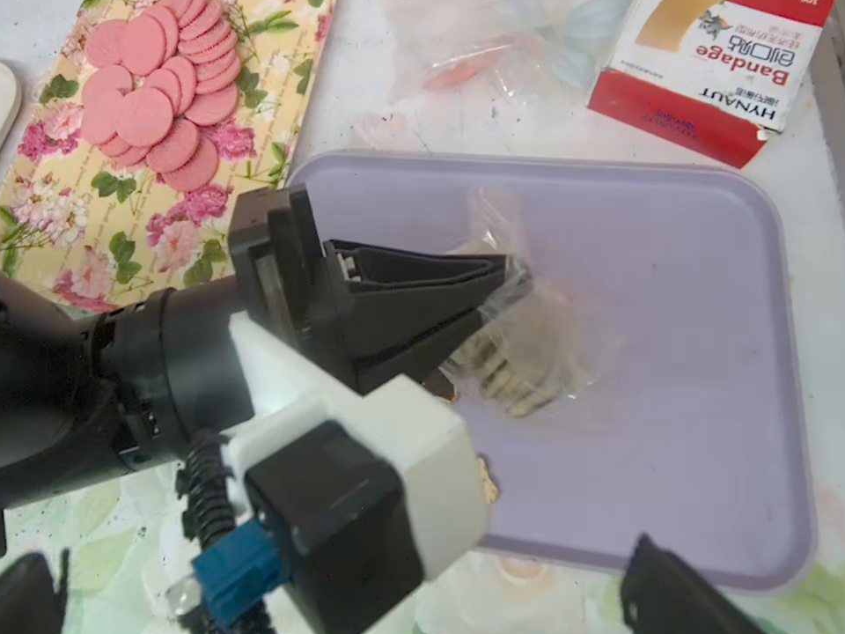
- which one's farther from the fingertips, the lilac tray located at 675,454 or the red bandage box located at 734,0?
- The red bandage box.
- Image-space vertical direction needed to move the flowery tray located at 94,234 onto the red bandage box located at 734,0: up or down?
- Up.
- Judging by the picture, is the flowery tray located at 94,234 right of the gripper or left of it?
- Left.
